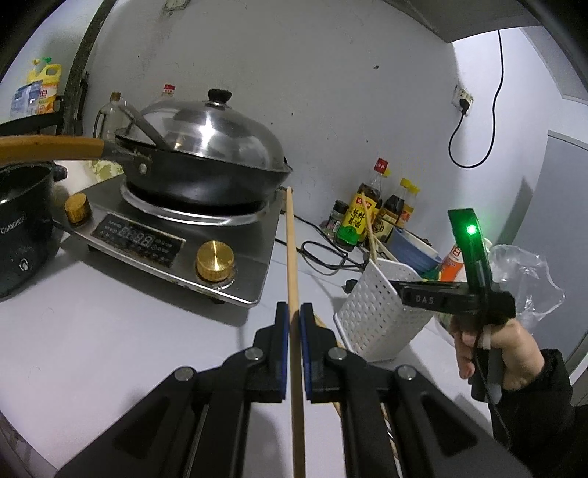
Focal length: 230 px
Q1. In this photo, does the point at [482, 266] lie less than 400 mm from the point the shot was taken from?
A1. yes

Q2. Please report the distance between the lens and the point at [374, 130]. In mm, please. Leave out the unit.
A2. 563

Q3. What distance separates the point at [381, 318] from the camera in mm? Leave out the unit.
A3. 250

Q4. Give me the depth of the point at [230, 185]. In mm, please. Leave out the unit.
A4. 269

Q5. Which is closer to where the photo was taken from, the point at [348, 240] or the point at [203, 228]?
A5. point at [203, 228]

